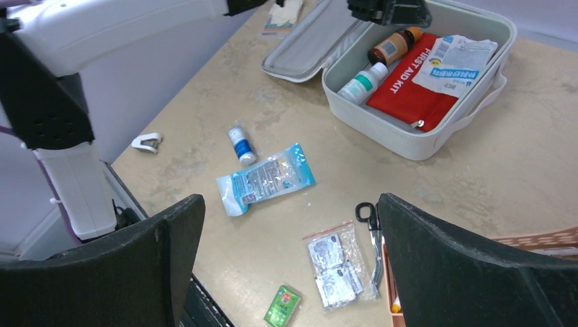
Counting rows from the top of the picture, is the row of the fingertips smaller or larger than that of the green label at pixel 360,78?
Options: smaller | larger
larger
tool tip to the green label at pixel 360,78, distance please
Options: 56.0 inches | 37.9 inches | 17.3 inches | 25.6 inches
17.3 inches
